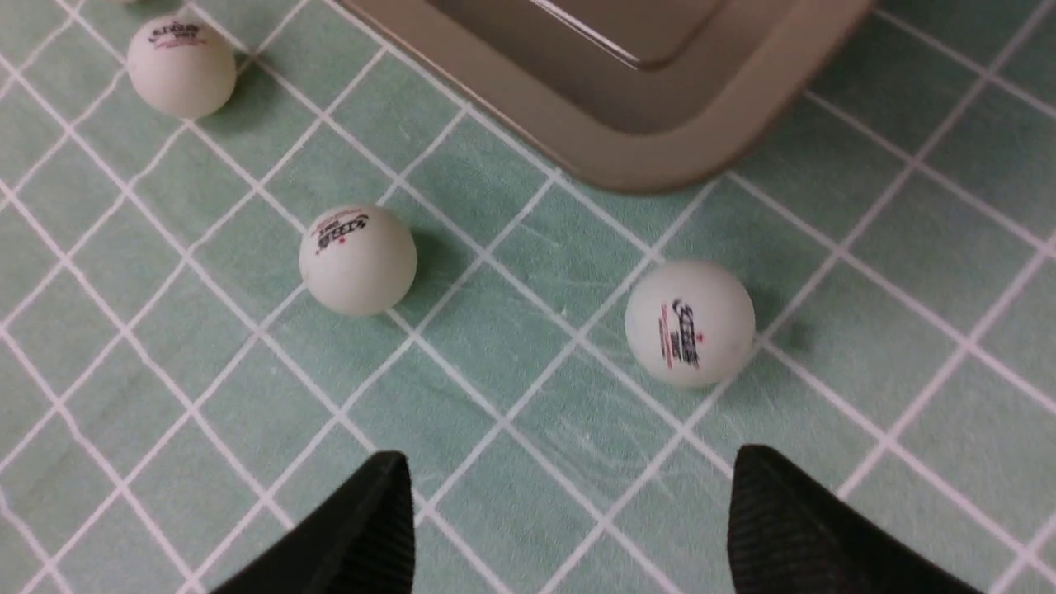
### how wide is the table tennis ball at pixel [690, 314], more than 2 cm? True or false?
true

